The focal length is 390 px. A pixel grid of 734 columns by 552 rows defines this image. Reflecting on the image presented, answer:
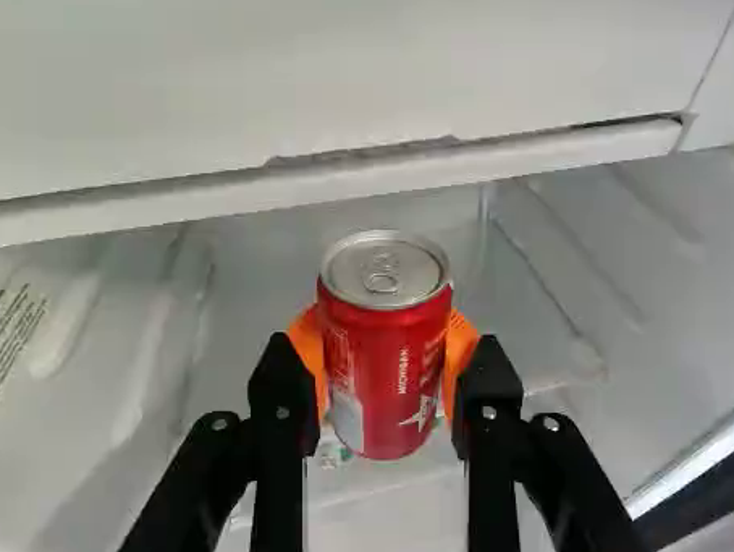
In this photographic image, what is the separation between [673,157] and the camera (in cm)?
24.5

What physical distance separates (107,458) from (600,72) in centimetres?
34.6

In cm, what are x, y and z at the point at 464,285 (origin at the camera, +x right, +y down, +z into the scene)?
(15.2, 1.5, 59.8)

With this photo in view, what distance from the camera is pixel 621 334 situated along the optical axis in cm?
32.9

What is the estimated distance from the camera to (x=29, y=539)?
190mm

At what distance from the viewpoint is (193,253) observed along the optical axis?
1.443 ft

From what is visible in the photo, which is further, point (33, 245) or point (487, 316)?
point (487, 316)

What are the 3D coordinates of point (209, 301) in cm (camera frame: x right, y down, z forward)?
(-18.3, 2.9, 46.2)

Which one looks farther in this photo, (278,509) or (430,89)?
(430,89)

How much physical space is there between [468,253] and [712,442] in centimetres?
35.9

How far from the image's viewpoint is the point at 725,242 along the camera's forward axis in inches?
8.78

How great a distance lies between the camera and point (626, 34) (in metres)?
0.147

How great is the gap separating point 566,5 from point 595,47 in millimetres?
24

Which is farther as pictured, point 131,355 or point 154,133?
point 131,355

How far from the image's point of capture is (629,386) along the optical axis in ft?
1.093

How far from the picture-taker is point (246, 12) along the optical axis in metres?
0.124

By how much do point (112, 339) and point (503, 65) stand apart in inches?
11.43
